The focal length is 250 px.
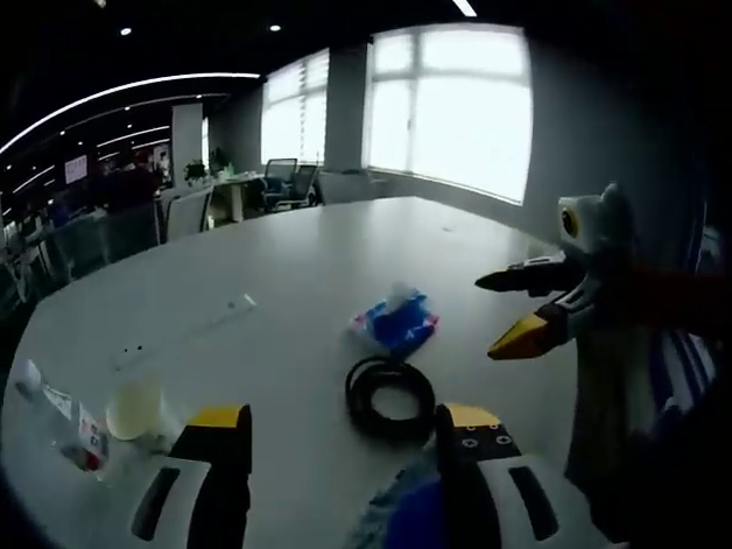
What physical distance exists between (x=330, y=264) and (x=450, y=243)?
47.4cm

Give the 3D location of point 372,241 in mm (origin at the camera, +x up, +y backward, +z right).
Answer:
(103, -776, 20)

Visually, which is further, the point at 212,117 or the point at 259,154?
the point at 212,117

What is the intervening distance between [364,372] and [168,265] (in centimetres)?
64.5

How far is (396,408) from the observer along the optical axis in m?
0.27

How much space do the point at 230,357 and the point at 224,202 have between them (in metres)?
4.14

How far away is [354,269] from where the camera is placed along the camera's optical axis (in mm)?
591

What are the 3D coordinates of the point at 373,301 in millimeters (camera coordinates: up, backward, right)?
(-52, -476, 14)

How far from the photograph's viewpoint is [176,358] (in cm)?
28.3

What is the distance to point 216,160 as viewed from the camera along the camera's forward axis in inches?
178.78

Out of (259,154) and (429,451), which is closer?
(429,451)

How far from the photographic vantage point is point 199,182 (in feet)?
9.11

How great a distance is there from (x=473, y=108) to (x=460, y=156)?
0.51 meters

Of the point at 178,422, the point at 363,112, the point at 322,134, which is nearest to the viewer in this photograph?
the point at 178,422

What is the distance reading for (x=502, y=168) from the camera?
177.4cm

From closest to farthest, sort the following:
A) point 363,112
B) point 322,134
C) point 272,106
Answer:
point 363,112 < point 322,134 < point 272,106

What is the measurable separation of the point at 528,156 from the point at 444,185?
0.87 metres

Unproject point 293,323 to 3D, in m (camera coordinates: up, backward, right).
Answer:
(-0.082, -0.398, -0.122)

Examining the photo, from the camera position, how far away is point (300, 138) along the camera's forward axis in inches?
127.97

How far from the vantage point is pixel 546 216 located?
1.60 m

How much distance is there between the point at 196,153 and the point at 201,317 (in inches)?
223.78

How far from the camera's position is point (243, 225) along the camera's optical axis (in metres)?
0.89

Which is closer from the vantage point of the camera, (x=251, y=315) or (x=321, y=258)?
(x=251, y=315)
